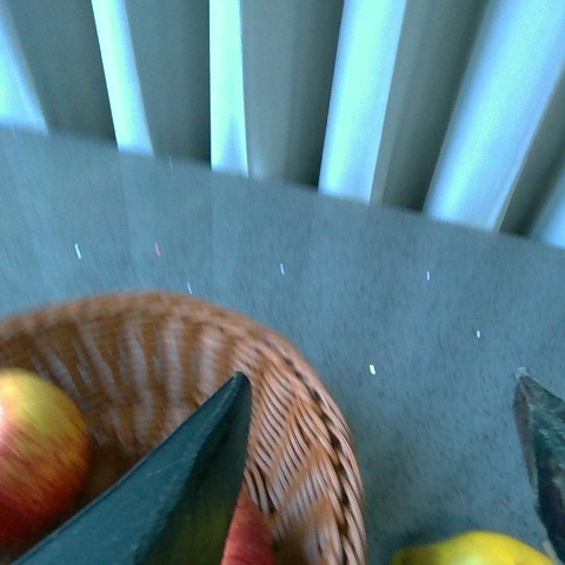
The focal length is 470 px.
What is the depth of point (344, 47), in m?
0.439
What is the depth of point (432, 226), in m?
0.544
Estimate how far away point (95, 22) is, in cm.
46.0
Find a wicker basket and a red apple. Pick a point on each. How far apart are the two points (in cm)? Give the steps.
Wicker basket: at (139, 359), depth: about 28.0 cm
Red apple: at (24, 430), depth: about 19.1 cm
Gap across the image: about 1.9 cm
Depth gap = 28.0 - 19.1 = 8.9 cm
Distance = sqrt(gap across the image^2 + depth gap^2) = sqrt(1.9^2 + 8.9^2) = 9.1 cm
